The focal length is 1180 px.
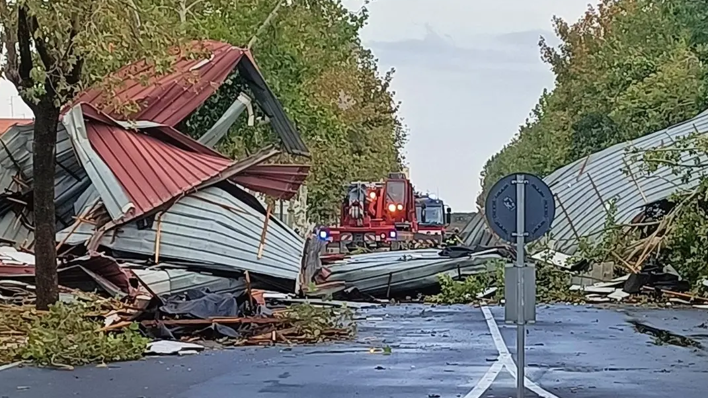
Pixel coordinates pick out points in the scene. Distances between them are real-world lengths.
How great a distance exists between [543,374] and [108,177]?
14.7 m

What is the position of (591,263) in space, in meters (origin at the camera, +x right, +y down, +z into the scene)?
(6.46, 1.75, 31.90)

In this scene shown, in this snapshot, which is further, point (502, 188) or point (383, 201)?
point (383, 201)

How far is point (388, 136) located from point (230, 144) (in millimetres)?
32366

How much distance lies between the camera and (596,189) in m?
37.4

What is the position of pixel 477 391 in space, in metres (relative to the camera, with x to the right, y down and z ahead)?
(1.29, 2.01, 12.28)

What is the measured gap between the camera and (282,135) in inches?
1484

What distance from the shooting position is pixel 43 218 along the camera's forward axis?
19312mm

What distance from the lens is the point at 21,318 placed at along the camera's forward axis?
18.3 meters

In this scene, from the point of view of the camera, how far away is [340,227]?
52126 mm

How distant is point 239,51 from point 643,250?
41.6ft

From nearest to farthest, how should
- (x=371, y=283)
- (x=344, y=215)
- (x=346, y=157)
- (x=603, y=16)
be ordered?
(x=371, y=283) → (x=344, y=215) → (x=346, y=157) → (x=603, y=16)

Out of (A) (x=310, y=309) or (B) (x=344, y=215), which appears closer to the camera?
(A) (x=310, y=309)

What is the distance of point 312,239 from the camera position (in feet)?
108

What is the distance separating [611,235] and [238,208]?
10.9 meters

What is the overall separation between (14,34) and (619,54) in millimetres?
48536

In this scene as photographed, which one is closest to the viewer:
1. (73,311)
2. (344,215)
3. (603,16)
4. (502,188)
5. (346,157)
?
(502,188)

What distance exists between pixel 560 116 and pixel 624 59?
1190cm

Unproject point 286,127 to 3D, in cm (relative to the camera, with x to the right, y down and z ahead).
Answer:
(-214, -227, 3738)

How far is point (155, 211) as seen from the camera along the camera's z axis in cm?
2552

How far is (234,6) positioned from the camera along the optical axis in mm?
44187

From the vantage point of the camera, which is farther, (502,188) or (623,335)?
(623,335)

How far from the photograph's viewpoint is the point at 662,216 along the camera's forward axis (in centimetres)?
3292
